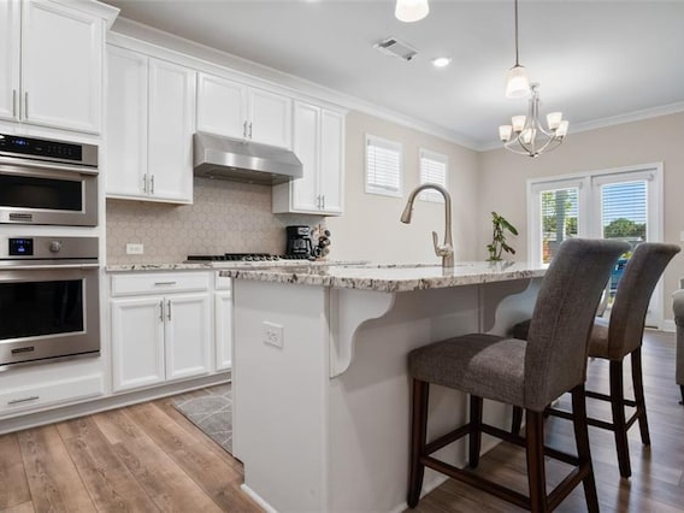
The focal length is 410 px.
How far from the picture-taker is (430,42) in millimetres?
3442

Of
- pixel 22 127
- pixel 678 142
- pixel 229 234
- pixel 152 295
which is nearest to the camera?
pixel 22 127

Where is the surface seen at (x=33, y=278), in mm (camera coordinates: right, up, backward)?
(-1755, -127, -2283)

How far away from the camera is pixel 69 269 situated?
2.40m

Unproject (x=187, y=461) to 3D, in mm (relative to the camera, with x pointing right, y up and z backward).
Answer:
(-746, -988, -1959)

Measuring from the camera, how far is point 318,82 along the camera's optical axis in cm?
427

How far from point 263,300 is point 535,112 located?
11.3ft

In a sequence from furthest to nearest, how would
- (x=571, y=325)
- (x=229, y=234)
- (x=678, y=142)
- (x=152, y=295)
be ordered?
(x=678, y=142) > (x=229, y=234) > (x=152, y=295) > (x=571, y=325)

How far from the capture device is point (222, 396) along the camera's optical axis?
9.42ft

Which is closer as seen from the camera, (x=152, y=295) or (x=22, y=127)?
(x=22, y=127)

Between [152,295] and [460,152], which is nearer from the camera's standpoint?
[152,295]

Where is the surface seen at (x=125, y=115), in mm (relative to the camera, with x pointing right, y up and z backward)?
(-1528, 999, -2861)

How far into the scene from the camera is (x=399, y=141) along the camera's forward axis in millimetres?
5422

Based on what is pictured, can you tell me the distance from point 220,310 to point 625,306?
8.25ft

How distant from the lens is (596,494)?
159 centimetres

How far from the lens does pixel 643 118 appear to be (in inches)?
209

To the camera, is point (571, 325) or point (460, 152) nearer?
point (571, 325)

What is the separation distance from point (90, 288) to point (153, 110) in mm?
1369

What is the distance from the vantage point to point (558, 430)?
234 centimetres

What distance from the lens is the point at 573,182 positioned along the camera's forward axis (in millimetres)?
5876

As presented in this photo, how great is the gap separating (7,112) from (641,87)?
18.4 ft

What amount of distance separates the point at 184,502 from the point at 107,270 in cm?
154

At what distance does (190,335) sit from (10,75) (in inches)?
74.7
